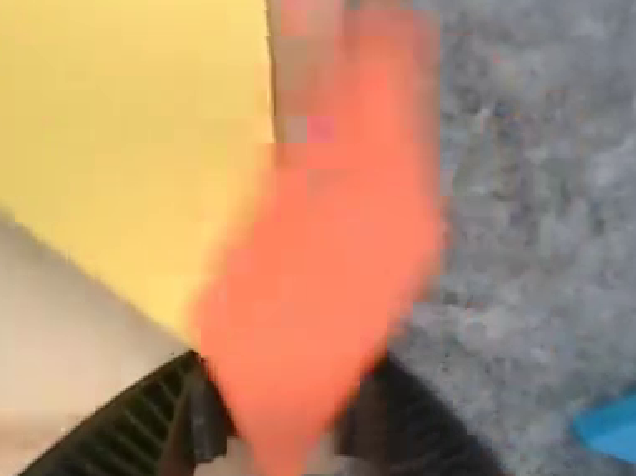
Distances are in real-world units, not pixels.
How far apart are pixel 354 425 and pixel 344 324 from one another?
1.7 centimetres

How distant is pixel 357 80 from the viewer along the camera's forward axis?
0.112 metres

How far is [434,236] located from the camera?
12.1 cm

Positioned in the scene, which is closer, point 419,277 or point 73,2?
point 73,2

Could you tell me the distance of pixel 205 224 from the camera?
117 mm

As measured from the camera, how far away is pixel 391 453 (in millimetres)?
103

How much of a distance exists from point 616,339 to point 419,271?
0.037 metres

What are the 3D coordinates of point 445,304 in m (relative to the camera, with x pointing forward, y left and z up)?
(0.126, -0.021, -0.011)

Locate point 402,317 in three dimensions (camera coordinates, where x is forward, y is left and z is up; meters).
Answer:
(0.126, -0.014, -0.013)

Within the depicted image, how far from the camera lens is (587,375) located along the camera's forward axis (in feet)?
0.433

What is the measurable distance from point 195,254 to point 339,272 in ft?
0.077

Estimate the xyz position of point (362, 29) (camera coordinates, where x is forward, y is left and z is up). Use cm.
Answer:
(11.0, -0.7, 3.0)

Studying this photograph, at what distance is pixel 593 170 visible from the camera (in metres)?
0.120

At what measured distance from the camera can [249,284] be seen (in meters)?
0.120

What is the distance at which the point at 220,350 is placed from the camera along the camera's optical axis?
12.3cm

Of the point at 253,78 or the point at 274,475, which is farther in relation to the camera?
the point at 274,475

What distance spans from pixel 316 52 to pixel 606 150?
48mm

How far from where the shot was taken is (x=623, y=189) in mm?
121

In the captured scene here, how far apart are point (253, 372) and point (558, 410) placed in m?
0.055

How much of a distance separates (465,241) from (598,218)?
0.022m
